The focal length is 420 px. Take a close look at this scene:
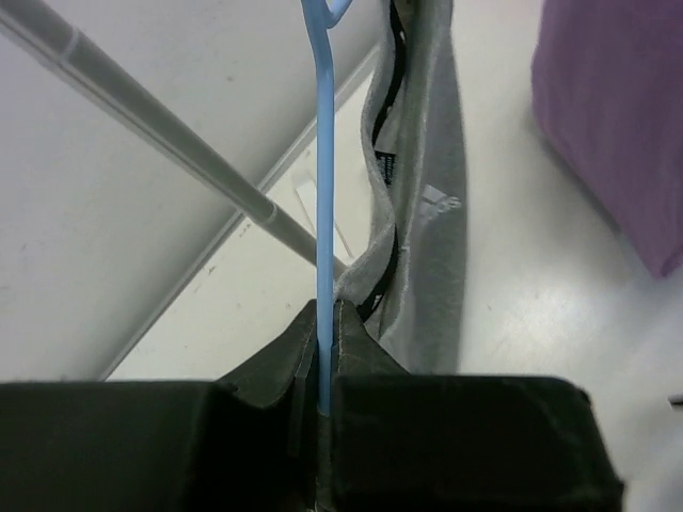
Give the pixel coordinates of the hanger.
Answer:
(323,192)

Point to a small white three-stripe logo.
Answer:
(440, 201)

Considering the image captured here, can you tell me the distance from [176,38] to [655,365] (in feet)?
2.08

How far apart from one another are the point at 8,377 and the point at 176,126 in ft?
1.95

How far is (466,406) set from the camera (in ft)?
0.11

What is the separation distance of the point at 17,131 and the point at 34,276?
0.20m

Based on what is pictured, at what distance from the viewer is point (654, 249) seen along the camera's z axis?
381 millimetres

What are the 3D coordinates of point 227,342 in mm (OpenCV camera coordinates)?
(-167, 117, 599)

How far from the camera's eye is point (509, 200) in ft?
1.70

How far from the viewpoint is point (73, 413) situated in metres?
0.03

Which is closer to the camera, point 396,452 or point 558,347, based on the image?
point 396,452

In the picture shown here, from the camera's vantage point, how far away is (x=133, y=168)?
1.764ft

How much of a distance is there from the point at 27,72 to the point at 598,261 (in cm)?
62.9

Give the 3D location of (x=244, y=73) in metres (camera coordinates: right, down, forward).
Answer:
(-0.135, -0.257, 0.565)

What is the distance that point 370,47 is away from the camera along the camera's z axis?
0.67 metres

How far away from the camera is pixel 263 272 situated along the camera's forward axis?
611 mm

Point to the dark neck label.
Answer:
[386, 168]

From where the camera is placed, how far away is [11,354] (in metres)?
0.58

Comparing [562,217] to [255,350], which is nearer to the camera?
[562,217]

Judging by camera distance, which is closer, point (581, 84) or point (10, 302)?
point (581, 84)
